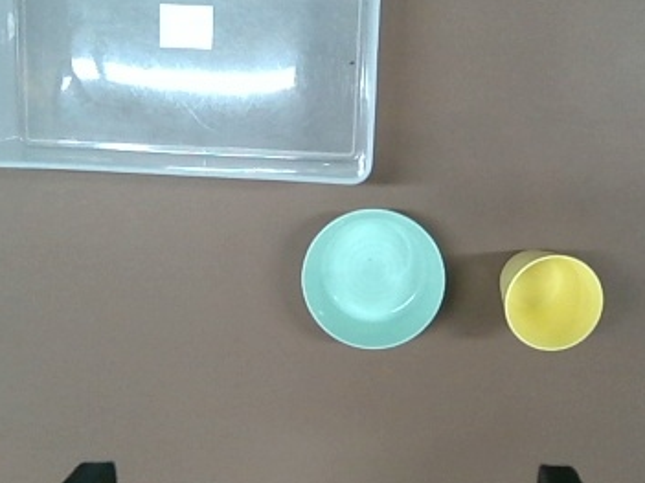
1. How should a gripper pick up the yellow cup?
Grip it gently by the rim or sides and keep it upright while lifting.
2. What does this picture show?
It shows a clear plastic bin, a round mint-green bowl and a yellow cup on a plain brown surface, with two dark tips at the bottom edge.
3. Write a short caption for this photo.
A green bowl and a yellow cup sit near a clear plastic bin on a brown tabletop.
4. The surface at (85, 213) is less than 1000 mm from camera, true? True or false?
True.
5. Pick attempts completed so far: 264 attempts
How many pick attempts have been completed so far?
264 attempts have been completed so far.
